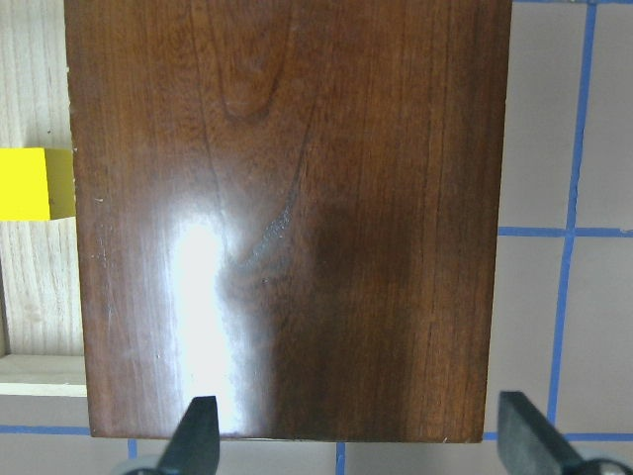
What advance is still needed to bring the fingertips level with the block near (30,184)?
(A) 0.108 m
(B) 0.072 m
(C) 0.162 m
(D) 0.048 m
C
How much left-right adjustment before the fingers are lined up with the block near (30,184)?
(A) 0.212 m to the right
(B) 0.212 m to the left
B
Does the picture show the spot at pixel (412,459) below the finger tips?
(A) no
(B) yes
B
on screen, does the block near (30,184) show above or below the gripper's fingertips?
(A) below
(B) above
B
